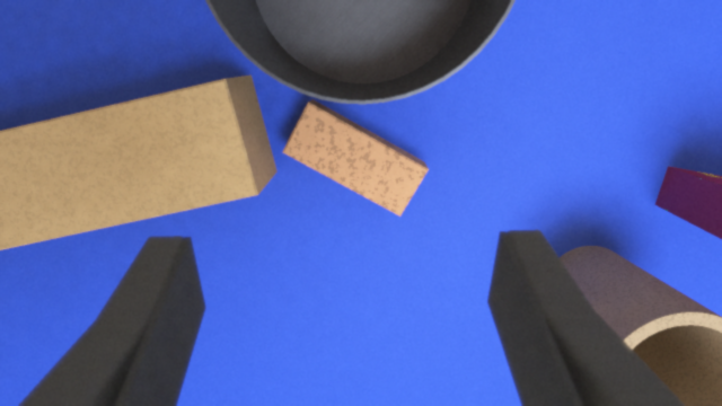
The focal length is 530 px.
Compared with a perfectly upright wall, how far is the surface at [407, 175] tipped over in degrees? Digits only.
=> 90
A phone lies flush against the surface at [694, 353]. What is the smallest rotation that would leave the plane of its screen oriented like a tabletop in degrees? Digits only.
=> 86
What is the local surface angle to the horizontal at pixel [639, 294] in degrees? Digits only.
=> 86
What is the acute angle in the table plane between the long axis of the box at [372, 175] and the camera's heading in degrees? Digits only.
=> 64
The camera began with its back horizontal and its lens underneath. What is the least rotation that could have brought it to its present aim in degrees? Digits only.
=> 15
